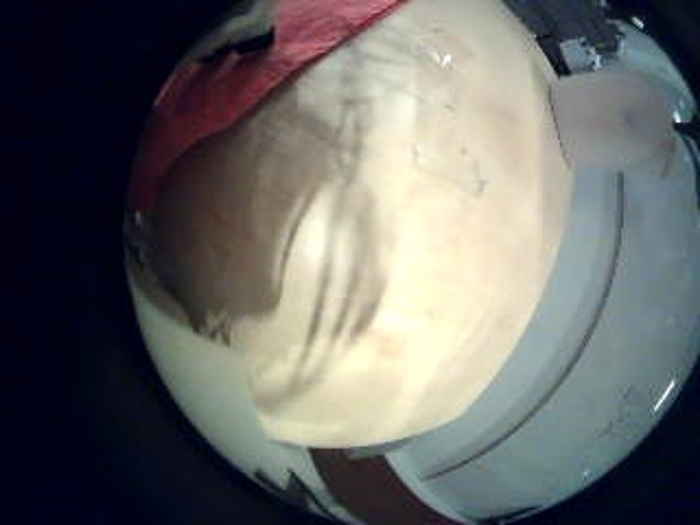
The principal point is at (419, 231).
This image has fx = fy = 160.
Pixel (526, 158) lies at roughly 134 millimetres from the camera.
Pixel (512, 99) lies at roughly 115 millimetres from the camera.
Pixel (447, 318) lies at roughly 114 millimetres from the camera.
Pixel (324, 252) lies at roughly 66 millimetres from the camera.
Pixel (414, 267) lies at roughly 91 millimetres from the camera.
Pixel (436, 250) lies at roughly 96 millimetres from the camera.
